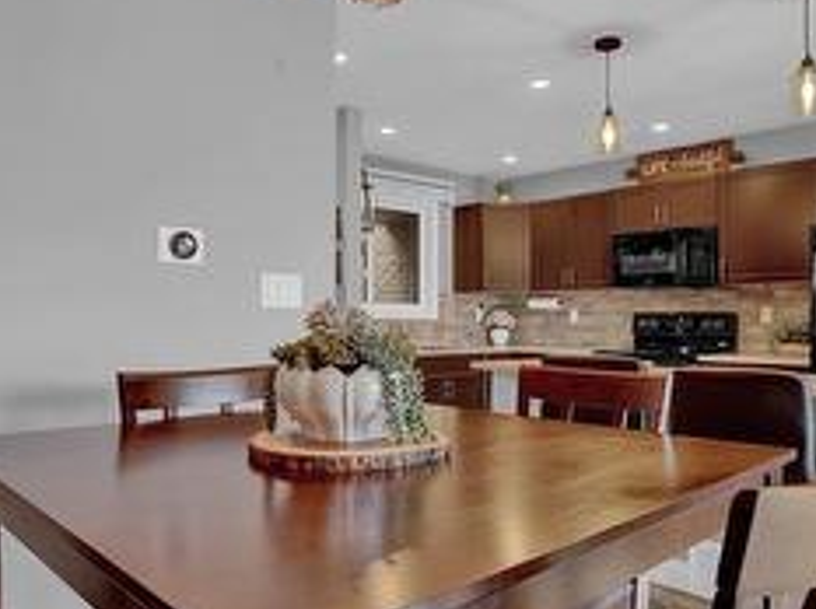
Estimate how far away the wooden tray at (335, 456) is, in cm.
118.2
